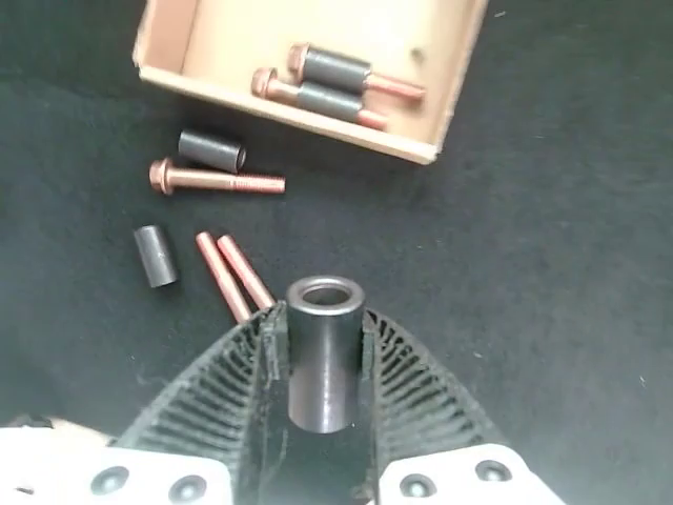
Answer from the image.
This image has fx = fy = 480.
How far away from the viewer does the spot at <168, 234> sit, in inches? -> It's about 11.7 inches away.
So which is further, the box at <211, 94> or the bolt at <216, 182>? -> The farther one is the bolt.
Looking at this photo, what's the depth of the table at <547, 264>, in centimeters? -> Approximately 27.2 centimeters.
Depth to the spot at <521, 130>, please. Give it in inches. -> Roughly 10.6 inches from the viewpoint.
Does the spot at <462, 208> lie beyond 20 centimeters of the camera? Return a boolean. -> True
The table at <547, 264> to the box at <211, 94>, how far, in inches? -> I get 8.1 inches.
